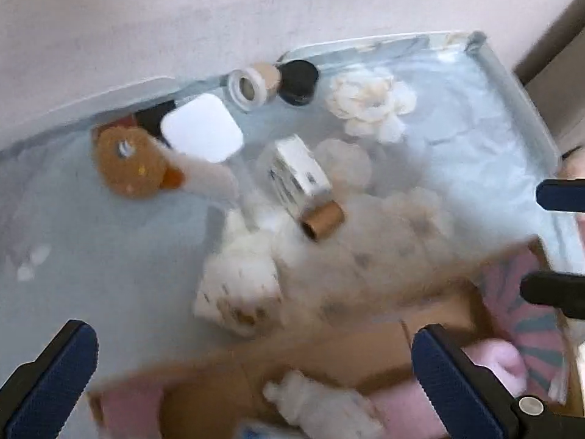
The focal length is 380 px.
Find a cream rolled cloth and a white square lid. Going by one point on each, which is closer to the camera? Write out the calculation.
Cream rolled cloth: pixel (329, 412), depth ~ 23.6 cm
White square lid: pixel (200, 128), depth ~ 30.9 cm
Depths: 23.6 < 30.9
Closer: cream rolled cloth
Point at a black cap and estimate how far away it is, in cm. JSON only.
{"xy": [298, 80], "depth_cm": 29.0}
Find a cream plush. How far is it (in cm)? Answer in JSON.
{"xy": [237, 285], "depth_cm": 27.6}
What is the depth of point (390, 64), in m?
0.289
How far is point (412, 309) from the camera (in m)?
0.250
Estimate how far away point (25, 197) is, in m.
0.313
